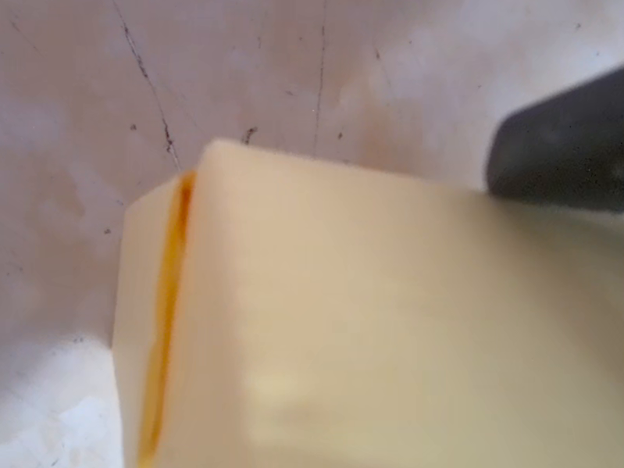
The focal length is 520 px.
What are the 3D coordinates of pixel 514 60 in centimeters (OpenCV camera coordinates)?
(7.0, -5.8, 19.9)

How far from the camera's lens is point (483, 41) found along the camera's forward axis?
19.4cm

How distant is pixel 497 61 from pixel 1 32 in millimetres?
163

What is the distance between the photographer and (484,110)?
7.71 inches

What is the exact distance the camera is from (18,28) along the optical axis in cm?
13.6

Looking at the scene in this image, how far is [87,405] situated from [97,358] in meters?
0.01

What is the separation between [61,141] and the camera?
0.14m

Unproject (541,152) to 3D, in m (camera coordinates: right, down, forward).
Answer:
(0.025, -0.009, 0.064)

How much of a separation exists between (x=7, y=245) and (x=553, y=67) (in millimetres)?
195

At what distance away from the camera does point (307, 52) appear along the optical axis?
6.66 inches

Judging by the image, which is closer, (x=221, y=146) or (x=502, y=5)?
(x=221, y=146)

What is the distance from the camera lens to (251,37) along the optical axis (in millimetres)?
162

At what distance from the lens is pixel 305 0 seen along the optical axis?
16.8 cm

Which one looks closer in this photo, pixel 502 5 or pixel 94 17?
pixel 94 17

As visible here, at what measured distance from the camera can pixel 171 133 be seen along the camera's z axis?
154mm

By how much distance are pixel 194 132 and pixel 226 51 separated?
0.03 metres
